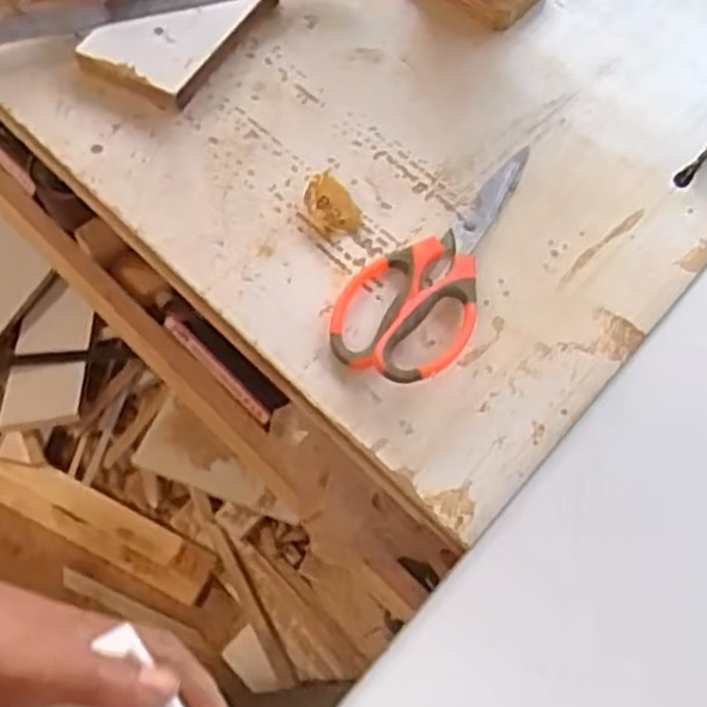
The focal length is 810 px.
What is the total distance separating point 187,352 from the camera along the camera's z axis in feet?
2.296

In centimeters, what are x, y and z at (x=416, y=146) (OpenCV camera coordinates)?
(4.4, -14.3, 54.7)

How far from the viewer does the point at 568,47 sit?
591 mm

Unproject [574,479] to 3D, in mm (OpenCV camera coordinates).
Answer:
(123, 69, 449)

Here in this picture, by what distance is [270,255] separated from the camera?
19.95 inches

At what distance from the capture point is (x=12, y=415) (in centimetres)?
119.8

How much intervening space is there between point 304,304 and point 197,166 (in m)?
0.128

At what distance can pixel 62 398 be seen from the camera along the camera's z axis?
120.2 cm

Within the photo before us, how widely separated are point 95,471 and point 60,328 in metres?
0.215

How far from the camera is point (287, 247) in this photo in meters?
0.510

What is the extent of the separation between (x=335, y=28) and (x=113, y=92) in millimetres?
165

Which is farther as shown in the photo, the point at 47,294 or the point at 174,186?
the point at 47,294

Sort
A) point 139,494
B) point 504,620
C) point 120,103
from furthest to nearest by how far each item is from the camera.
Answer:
point 139,494 → point 120,103 → point 504,620

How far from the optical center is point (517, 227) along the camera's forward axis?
51.8cm

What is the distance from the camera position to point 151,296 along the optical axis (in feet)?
2.452

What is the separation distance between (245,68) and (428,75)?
0.131m

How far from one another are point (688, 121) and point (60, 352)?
95.8 centimetres

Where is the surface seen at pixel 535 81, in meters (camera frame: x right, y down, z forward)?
(0.135, -0.202, 0.575)

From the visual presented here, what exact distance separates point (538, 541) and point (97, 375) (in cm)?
92.4

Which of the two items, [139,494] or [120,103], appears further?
[139,494]

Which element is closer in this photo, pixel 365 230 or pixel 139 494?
pixel 365 230

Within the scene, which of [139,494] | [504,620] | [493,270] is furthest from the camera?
[139,494]

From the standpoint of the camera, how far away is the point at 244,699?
44.13 inches
